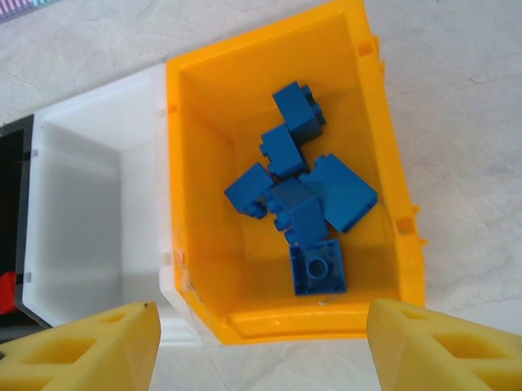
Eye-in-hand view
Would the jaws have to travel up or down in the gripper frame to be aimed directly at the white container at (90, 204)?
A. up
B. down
B
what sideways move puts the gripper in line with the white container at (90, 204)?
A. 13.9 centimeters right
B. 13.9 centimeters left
B
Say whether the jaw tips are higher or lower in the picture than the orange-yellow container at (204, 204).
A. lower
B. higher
A
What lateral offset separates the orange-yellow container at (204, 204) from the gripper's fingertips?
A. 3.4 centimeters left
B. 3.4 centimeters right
A
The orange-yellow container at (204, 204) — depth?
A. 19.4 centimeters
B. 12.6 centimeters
A
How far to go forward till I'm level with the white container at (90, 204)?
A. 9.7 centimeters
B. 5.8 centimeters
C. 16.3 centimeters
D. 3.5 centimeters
C
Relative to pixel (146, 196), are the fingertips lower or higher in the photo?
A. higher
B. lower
B
